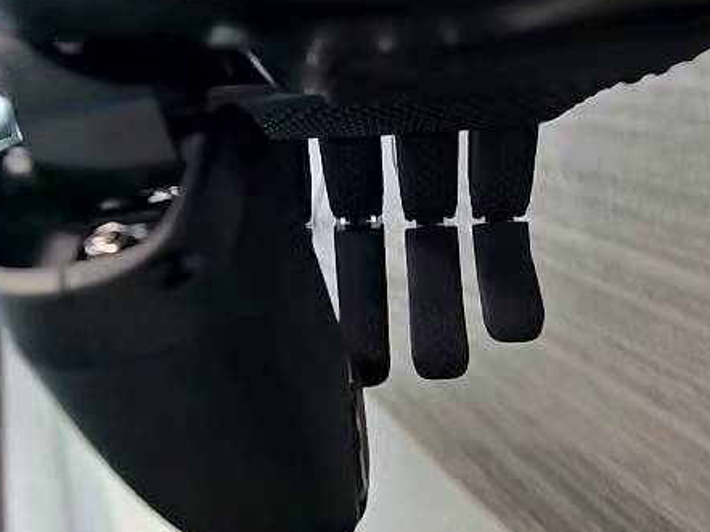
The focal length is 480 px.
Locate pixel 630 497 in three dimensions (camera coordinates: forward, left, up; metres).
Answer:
(0.558, -0.330, -0.278)

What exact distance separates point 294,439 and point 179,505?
15mm

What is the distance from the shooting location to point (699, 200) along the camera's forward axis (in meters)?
0.602

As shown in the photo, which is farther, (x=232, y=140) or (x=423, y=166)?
(x=423, y=166)

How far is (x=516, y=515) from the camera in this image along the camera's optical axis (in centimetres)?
65.0

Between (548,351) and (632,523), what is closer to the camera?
(632,523)

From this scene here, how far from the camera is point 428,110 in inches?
2.72

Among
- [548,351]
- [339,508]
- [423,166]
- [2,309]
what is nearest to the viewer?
[2,309]

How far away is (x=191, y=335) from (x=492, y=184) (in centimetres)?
9.2

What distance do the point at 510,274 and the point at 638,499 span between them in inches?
23.03

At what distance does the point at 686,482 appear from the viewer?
0.521 m

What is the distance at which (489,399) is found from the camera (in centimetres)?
73.7

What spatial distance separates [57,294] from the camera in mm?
46

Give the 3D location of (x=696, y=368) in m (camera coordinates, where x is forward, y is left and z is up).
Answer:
(0.547, -0.409, -0.124)

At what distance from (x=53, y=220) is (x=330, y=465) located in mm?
47

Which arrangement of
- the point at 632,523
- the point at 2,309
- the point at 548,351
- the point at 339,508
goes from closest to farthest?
the point at 2,309, the point at 339,508, the point at 632,523, the point at 548,351

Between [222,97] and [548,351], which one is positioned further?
[548,351]

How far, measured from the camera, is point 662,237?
2.035 feet

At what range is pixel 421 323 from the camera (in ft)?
0.424

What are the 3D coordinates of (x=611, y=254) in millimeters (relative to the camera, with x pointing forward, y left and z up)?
(665, -368, 16)

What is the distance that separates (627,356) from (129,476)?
2.221ft

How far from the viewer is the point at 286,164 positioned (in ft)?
0.229

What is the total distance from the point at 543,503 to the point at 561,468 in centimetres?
5.2
